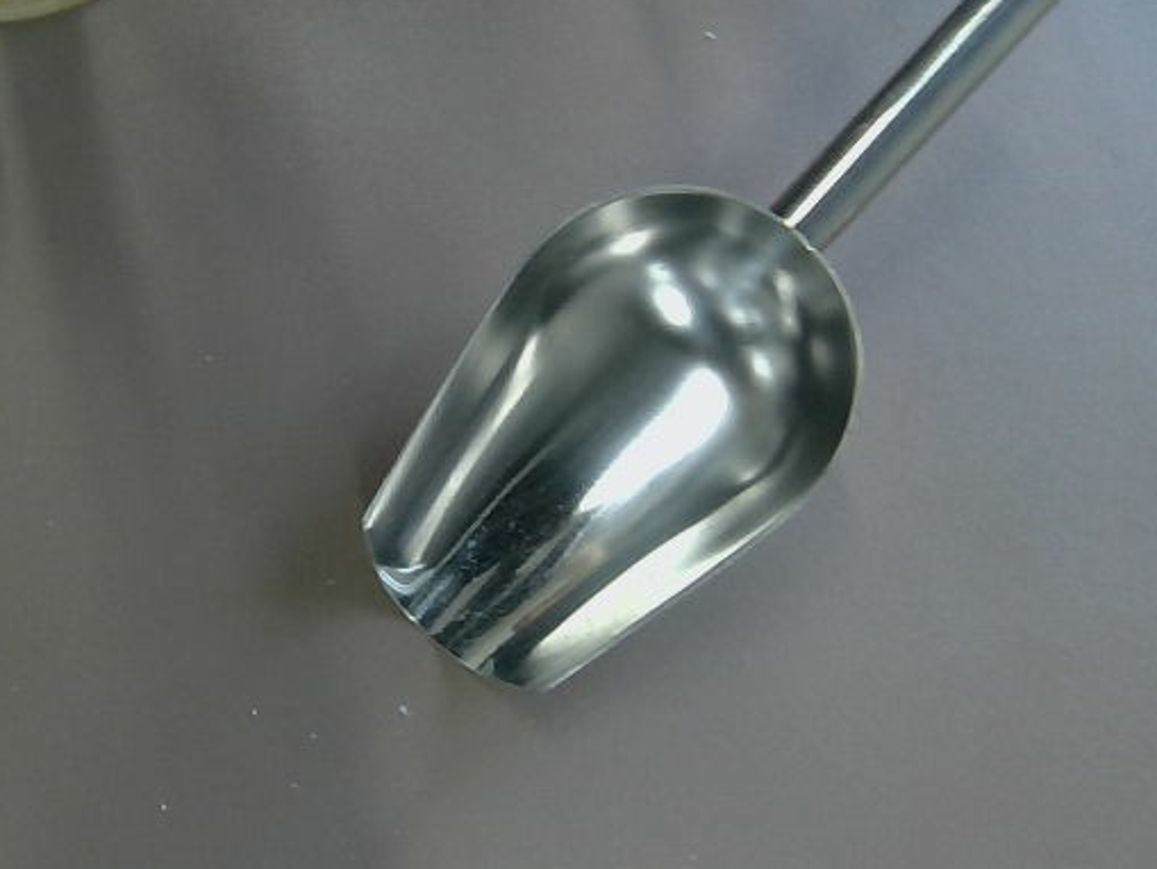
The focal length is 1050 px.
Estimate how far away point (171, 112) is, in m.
0.33
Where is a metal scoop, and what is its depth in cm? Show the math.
Pixel: (628, 442)
Endpoints: (618, 200), (856, 391)
Span in pixels = √((856 − 618)² + (391 − 200)²) = 305 px
Physical span ≈ 8.2 cm
Distance = focal length × physical span ÷ span in pixels = 1050 × 8.2 ÷ 305 = 28.2 cm
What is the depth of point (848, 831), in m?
0.30
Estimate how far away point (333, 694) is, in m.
0.31
